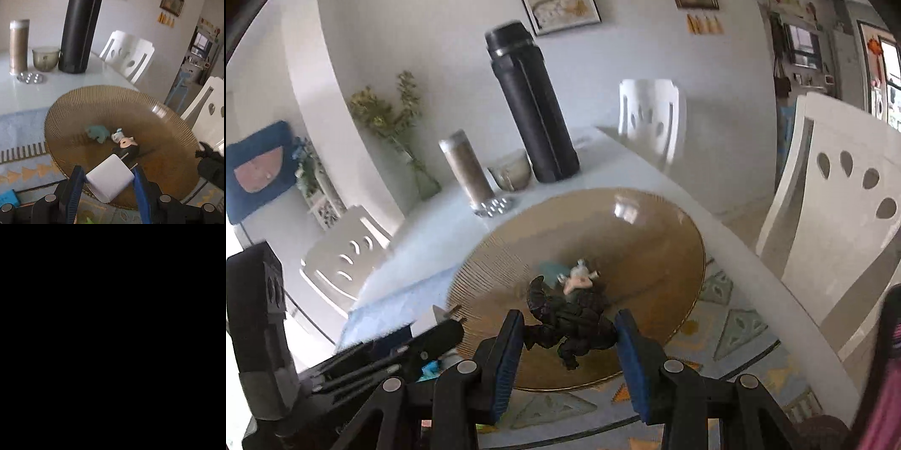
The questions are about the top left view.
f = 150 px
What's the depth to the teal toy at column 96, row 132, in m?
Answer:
About 0.281 m.
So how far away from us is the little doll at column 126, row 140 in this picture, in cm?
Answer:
About 26.2 cm.
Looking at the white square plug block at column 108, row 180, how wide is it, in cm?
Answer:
About 3.2 cm.
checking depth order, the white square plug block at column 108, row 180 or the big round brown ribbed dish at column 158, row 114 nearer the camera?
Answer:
The white square plug block.
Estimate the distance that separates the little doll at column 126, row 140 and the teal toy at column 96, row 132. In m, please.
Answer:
About 0.057 m.
